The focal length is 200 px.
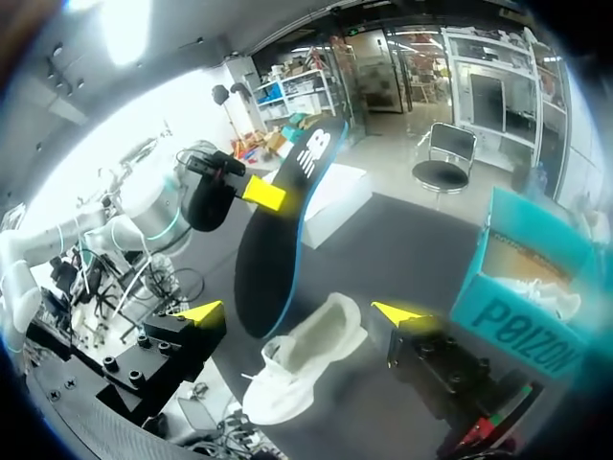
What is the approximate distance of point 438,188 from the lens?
0.893 meters

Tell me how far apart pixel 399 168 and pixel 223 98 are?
379.6 cm

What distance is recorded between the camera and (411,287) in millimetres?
379

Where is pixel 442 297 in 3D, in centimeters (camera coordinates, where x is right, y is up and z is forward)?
(29.8, -13.7, 33.3)

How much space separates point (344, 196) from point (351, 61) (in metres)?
3.602

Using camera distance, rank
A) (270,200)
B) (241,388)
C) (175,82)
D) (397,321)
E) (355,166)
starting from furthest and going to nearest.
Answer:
(175,82), (355,166), (241,388), (270,200), (397,321)

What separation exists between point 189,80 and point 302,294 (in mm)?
4861

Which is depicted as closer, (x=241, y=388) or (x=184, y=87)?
(x=241, y=388)

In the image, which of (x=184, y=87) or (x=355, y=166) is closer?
(x=355, y=166)

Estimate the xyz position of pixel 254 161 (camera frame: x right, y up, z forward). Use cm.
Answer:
(-94.4, 145.3, 390.5)

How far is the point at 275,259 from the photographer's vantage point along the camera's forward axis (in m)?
0.198

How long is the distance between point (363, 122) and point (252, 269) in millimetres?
3950

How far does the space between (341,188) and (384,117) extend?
4825mm

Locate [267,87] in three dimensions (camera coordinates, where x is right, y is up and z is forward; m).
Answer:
(-0.729, 3.233, 3.644)

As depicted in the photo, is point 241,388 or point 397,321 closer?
point 397,321

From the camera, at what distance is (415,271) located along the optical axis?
0.403 metres

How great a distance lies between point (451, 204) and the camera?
1.497 m

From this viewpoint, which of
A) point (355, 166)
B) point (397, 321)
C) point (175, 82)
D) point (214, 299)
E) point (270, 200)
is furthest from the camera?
point (175, 82)

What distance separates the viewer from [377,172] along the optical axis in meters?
2.285

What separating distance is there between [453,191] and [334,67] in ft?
9.316

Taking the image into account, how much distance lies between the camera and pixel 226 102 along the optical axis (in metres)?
3.722

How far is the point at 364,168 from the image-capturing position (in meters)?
2.445

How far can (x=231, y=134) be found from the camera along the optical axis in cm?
424.2
